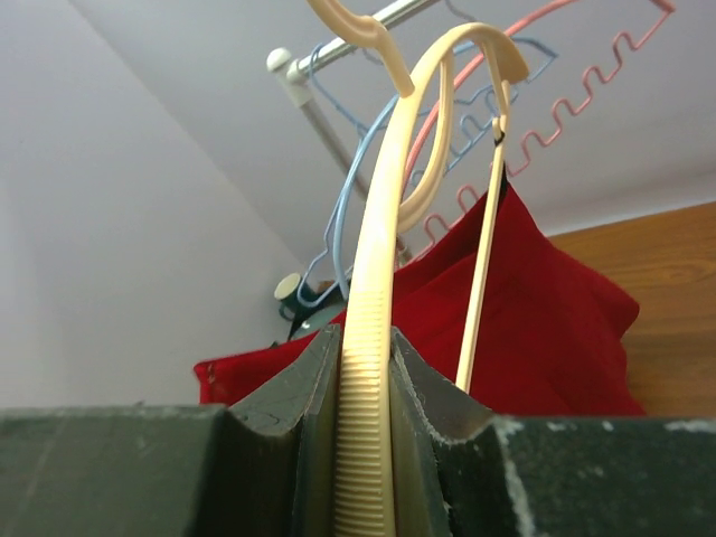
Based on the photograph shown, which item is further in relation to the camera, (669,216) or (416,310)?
(669,216)

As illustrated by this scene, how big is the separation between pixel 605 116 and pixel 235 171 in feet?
2.631

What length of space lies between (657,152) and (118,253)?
99.8 cm

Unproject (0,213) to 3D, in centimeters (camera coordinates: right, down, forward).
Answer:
(-61.5, -10.5, 73.0)

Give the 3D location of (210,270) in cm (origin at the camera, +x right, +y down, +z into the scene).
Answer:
(-36.7, -1.2, 103.2)

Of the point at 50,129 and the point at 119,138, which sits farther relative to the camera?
the point at 119,138

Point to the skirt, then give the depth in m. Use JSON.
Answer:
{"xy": [537, 329], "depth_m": 0.356}

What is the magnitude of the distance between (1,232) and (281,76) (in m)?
0.580

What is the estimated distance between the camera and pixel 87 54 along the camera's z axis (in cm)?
87.5

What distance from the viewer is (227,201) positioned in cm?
109.5

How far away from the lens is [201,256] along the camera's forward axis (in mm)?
1018

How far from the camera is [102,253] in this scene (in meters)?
0.846

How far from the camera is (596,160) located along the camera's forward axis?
0.761 meters

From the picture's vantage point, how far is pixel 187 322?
3.169 feet

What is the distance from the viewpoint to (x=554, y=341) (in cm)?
35.8

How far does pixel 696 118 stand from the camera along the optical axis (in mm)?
660

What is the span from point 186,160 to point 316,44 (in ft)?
1.438

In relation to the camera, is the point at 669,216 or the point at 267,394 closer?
the point at 267,394
